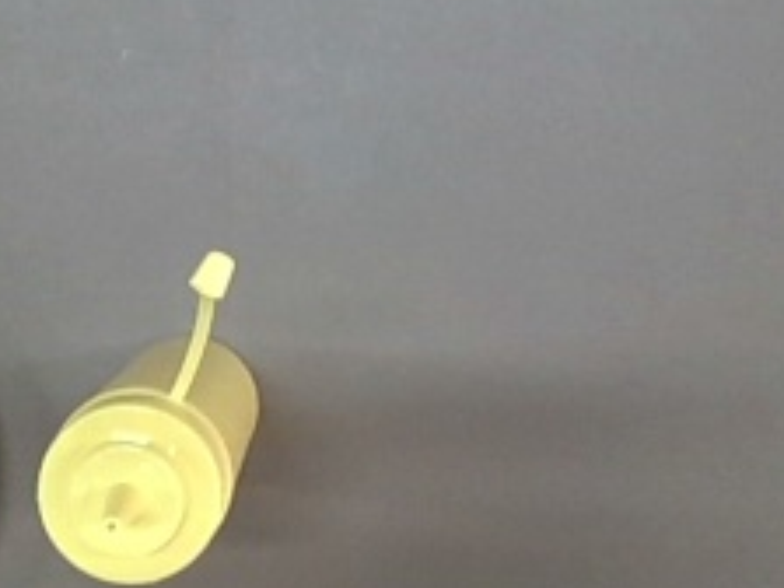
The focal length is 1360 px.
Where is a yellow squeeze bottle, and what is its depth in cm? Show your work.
Location: (138, 474)
Edges: (115, 380), (235, 482)
Size in the image = sqrt((235 - 115)^2 + (482 - 380)^2) = 157 px
Actual size ≈ 5.4 cm
Depth = focal length * actual size / size in the image = 1360 * 5.4 / 157 = 46.8 cm
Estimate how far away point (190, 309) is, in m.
0.606
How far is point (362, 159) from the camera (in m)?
0.600
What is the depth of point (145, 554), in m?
0.442
